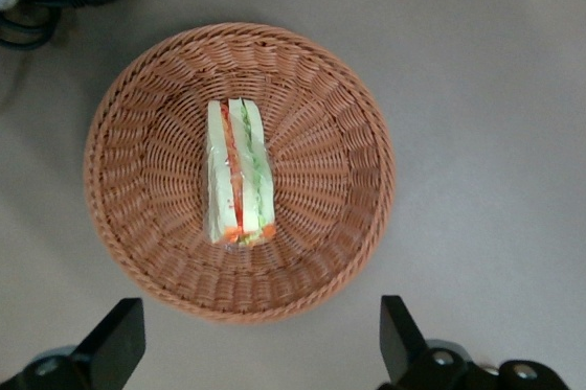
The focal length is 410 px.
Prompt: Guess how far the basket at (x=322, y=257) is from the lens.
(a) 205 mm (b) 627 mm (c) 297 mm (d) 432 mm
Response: d

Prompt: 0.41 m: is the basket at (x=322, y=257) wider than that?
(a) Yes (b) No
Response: b

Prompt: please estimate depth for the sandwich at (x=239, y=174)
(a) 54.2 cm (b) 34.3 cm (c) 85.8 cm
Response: b

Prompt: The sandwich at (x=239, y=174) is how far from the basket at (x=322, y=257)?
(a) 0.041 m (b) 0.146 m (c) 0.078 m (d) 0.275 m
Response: b

